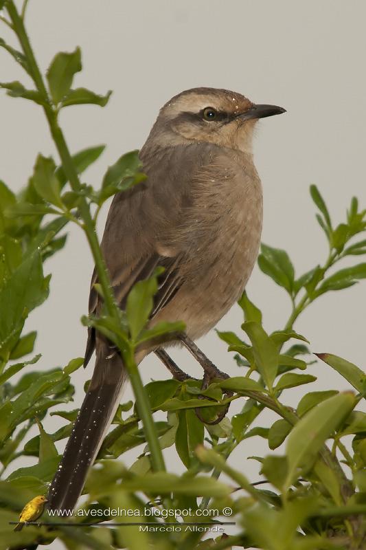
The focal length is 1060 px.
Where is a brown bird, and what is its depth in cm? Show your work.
Pixel: (179, 239)
Opposite edges: (62, 507), (237, 95)
Apparent span = √((237 − 62)² + (507 − 95)²) = 448 px
True span ≈ 22.7 cm
Distance from the camera = focal length × true span ÷ apparent span = 1060 × 22.7 ÷ 448 = 53.7 cm
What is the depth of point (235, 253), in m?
0.543
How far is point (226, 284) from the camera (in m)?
0.542
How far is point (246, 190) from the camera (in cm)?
57.1
